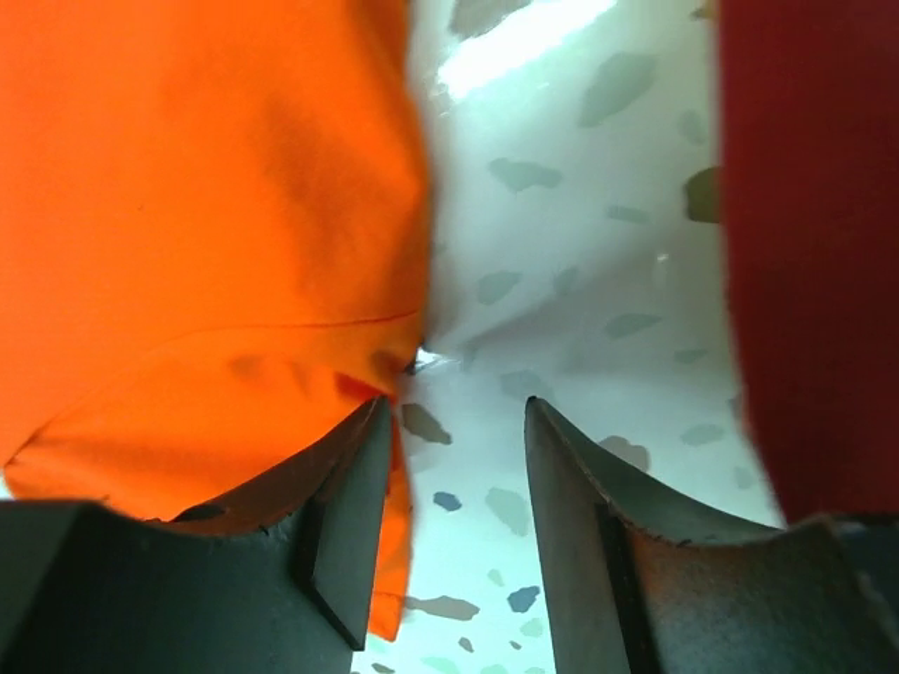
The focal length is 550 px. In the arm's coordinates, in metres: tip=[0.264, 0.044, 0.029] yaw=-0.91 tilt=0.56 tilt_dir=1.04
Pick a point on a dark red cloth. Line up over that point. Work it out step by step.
Dark red cloth: pixel (815, 209)
Where the gripper would land: (472, 379)
Error right in the picture ≈ 0.085 m
Error up in the picture ≈ 0.053 m
Picture right, in the arm's axes = (cos(yaw), sin(yaw)) = (cos(-0.91), sin(-0.91)) = (0.614, -0.790)
Picture up, in the arm's axes = (-sin(yaw), cos(yaw)) = (0.790, 0.614)
Move = error right × picture right + error up × picture up = 0.085 × (0.614, -0.790) + 0.053 × (0.790, 0.614) = (0.094, -0.035) m
New position = tip + move = (0.264, 0.044) + (0.094, -0.035) = (0.358, 0.009) m
Length of the move = √(0.094² + (-0.035)²) = 0.100 m
Lined up before moving (within 0.02 m)? 0.100 ≥ 0.02, so no
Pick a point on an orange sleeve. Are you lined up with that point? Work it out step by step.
Orange sleeve: pixel (198, 209)
Where the gripper would land: (472, 379)
Error right in the picture ≈ -0.074 m
Error up in the picture ≈ 0.051 m
Picture right, in the arm's axes = (cos(yaw), sin(yaw)) = (cos(-0.91), sin(-0.91)) = (0.614, -0.790)
Picture up, in the arm's axes = (-sin(yaw), cos(yaw)) = (0.790, 0.614)
Move = error right × picture right + error up × picture up = -0.074 × (0.614, -0.790) + 0.051 × (0.790, 0.614) = (-0.005, 0.090) m
New position = tip + move = (0.264, 0.044) + (-0.005, 0.090) = (0.259, 0.134) m
Length of the move = √((-0.005)² + 0.090²) = 0.090 m
Lined up (within 0.02 m)? 0.090 ≥ 0.02, so no
